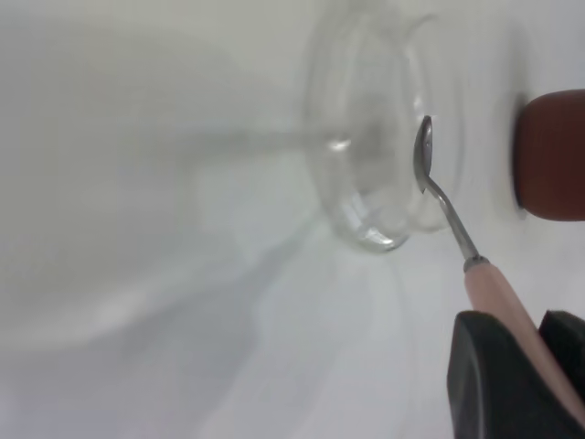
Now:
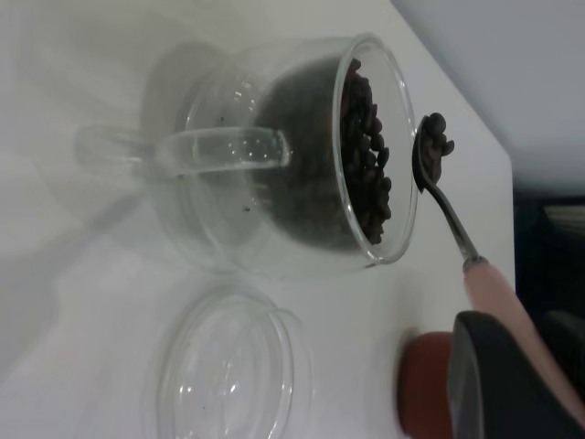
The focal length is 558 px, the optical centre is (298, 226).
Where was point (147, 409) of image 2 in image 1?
[295, 152]
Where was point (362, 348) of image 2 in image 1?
[480, 111]
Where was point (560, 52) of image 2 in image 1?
out of view
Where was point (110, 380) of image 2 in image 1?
[253, 113]
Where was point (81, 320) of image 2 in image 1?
[211, 29]
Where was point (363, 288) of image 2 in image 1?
[478, 40]
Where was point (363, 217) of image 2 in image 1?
out of view
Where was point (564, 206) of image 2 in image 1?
out of view
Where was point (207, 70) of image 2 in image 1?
out of view
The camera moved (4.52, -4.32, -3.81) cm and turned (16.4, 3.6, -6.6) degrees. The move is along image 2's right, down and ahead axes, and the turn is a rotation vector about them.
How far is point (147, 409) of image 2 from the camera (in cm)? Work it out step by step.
In image 1: (295, 152)
Lens distortion: small
Without the rotation = (295, 152) rotated by (-16.4, -3.6, 6.6) degrees = (259, 311)
Shift in x = 259 - 147 = 112 px
Pixels from centre = 259 - 298 = -39 px
Depth = (focal length × move right - pixels from centre × move ahead) / shift = (558 × 4.52 - (-39) × (-3.81)) / 112 = (2522.16 - 148.59) / 112 = 2373.57 / 112 = 21.2 cm
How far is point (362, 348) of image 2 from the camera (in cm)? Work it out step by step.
In image 1: (480, 111)
Lens distortion: small
Without the rotation = (480, 111) rotated by (-16.4, -3.6, 6.6) degrees = (442, 292)
Shift in x = 442 - 362 = 80 px
Pixels from centre = 442 - 298 = 144 px
Depth = (focal length × move right - pixels from centre × move ahead) / shift = (558 × 4.52 - 144 × (-3.81)) / 80 = (2522.16 - (-548.64)) / 80 = 3070.8 / 80 = 38.4 cm
